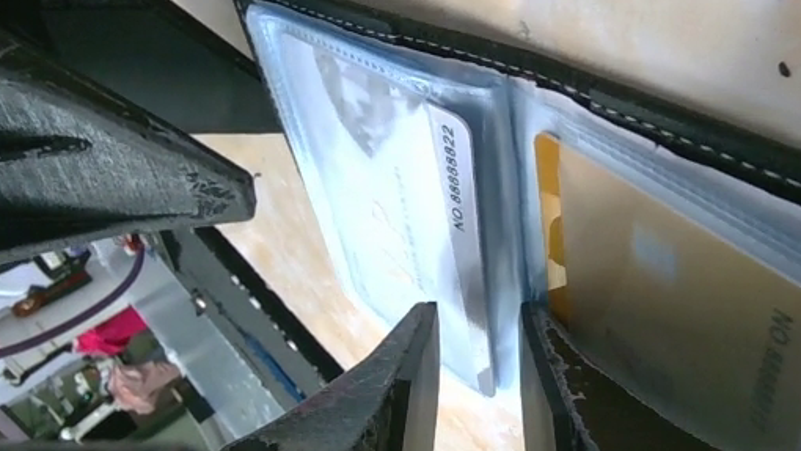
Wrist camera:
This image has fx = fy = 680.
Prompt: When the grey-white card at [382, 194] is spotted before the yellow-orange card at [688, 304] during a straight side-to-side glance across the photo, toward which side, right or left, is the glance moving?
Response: right

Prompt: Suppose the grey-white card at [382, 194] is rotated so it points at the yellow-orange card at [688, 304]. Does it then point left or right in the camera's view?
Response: right

